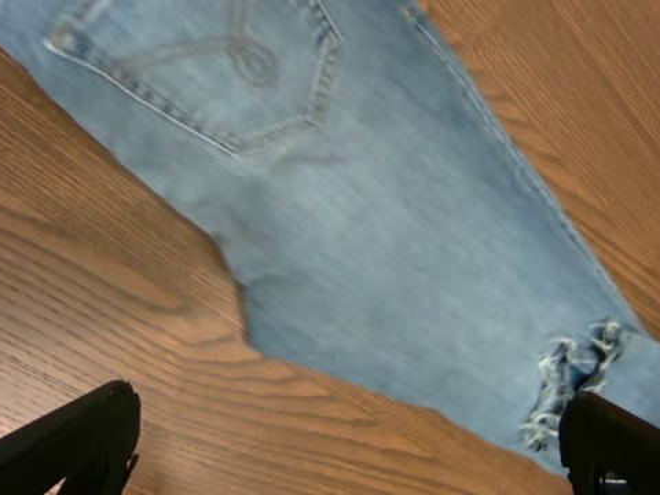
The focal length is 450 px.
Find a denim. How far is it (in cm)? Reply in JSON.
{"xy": [292, 112], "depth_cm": 30.4}
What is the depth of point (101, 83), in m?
0.262
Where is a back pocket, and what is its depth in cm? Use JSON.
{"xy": [224, 62], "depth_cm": 28.3}
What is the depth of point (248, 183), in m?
0.300
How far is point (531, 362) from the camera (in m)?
0.414
